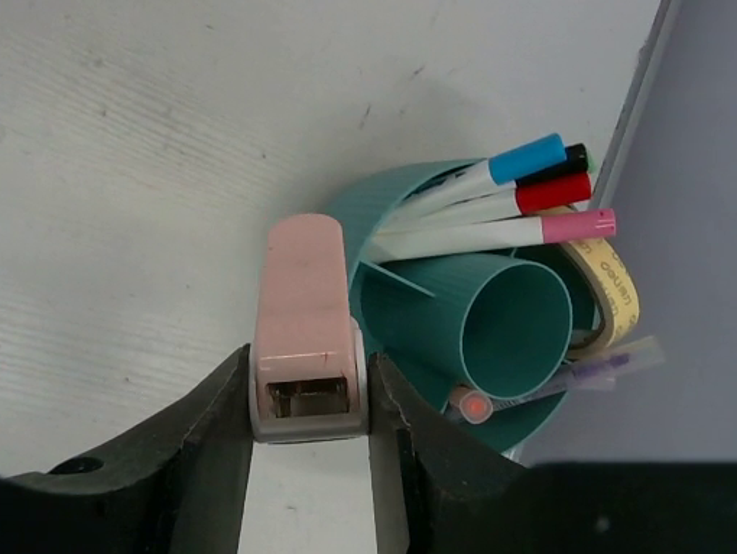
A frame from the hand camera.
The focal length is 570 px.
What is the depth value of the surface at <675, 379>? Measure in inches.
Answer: Roughly 15.3 in from the viewpoint.
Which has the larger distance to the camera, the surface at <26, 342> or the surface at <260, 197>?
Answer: It would be the surface at <260, 197>.
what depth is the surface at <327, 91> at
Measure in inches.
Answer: Approximately 12.5 in.
